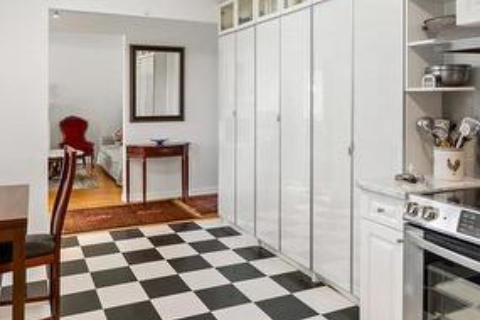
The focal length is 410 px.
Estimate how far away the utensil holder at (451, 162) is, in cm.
209.2
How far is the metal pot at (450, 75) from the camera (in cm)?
207.8
